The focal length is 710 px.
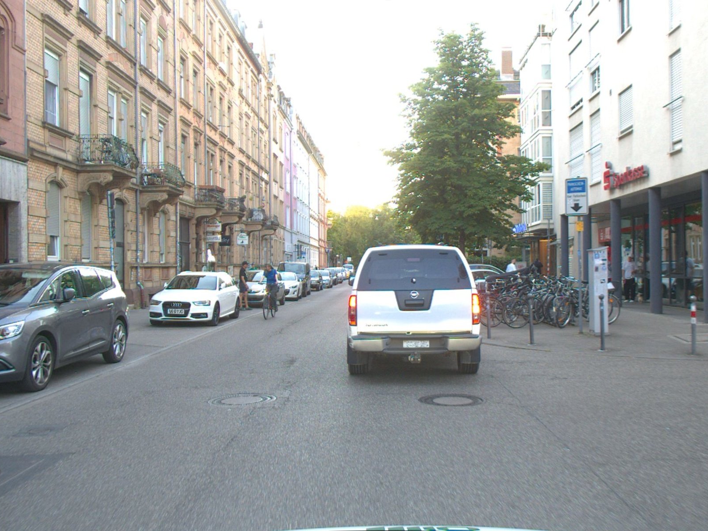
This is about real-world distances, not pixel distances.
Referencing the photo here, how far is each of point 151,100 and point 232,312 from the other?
447 inches

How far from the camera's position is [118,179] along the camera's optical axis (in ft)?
77.4

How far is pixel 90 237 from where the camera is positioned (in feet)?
76.7

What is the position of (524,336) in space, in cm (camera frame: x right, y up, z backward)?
(368, -146, -1529)

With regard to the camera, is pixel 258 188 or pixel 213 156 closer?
pixel 213 156

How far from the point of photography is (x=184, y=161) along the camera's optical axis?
34.6 meters

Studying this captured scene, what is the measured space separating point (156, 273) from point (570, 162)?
16.9 metres

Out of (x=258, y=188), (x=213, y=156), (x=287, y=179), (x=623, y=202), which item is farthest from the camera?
(x=287, y=179)

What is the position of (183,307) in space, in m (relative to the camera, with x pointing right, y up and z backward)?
(-4.57, -1.08, -19.40)

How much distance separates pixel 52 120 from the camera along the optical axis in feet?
70.0

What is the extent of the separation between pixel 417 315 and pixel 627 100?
47.1ft

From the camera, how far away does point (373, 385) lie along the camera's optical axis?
9.32 meters

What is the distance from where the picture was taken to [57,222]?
20978 mm

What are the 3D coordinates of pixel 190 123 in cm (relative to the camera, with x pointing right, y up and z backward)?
(-781, 648, -3452)

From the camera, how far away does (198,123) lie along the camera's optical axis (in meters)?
36.6

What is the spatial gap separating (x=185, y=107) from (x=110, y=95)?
938cm

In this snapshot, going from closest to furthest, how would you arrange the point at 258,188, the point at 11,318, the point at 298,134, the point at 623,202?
1. the point at 11,318
2. the point at 623,202
3. the point at 258,188
4. the point at 298,134

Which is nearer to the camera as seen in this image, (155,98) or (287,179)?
(155,98)

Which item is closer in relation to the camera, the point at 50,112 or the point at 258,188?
the point at 50,112

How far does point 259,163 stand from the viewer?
54.2 meters

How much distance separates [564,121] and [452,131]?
7709 mm

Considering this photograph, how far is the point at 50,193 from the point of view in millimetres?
20140

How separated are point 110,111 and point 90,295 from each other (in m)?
14.1
